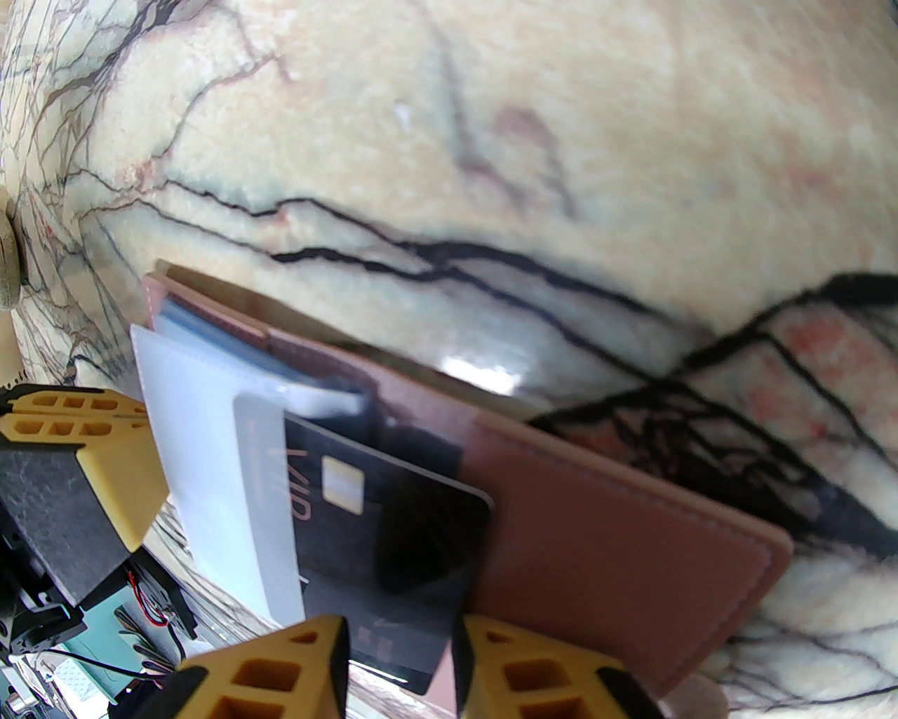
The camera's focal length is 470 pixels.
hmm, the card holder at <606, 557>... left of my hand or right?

right

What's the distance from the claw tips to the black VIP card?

around 1.8cm

